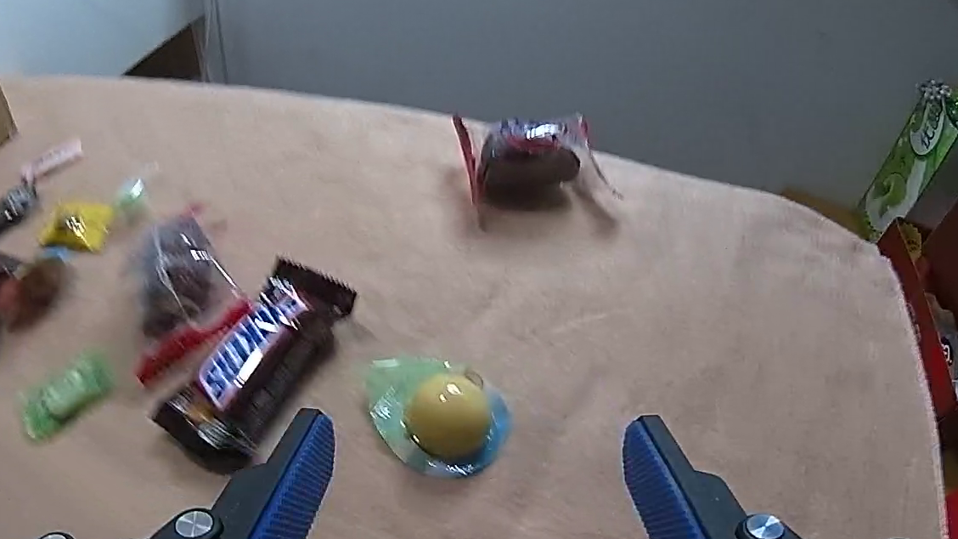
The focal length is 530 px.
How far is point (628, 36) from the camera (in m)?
0.599
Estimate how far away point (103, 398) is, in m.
0.167
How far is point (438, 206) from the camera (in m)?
0.242
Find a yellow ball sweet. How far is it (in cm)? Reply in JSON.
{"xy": [448, 418], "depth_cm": 16.2}
